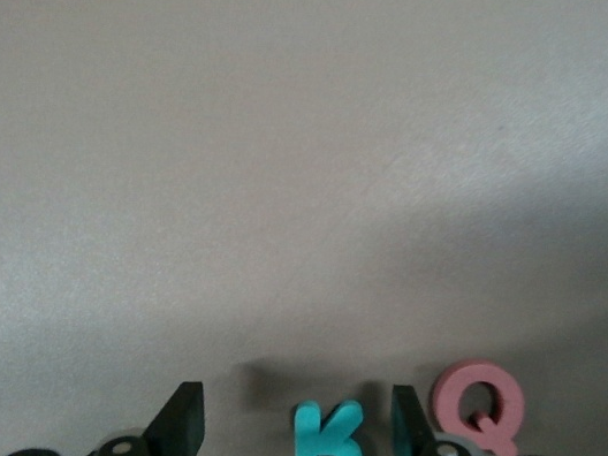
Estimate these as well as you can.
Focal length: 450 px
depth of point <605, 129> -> Around 0.170 m.
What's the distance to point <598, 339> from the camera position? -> 0.164 m, roughly.
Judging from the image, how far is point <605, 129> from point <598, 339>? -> approx 0.082 m
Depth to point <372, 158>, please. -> It's roughly 0.175 m from the lens.
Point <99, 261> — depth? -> Roughly 0.178 m from the viewpoint.
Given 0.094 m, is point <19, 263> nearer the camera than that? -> No.
